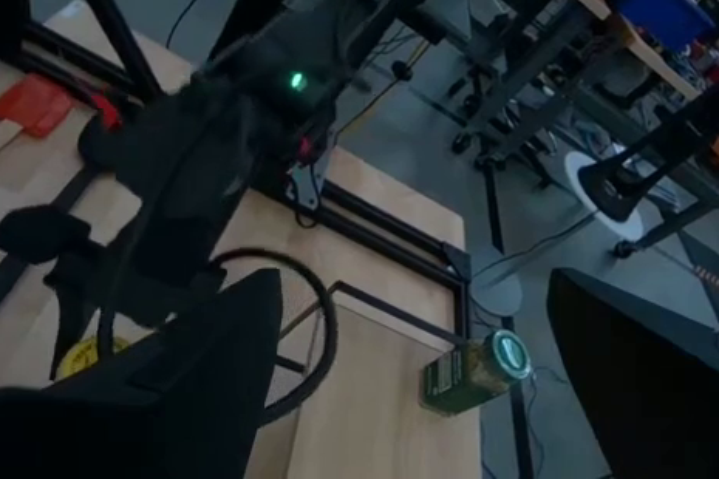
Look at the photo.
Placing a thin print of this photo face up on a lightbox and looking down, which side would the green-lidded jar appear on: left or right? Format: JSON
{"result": "right"}
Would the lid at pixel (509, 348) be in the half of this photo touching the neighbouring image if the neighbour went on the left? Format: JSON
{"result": "no"}
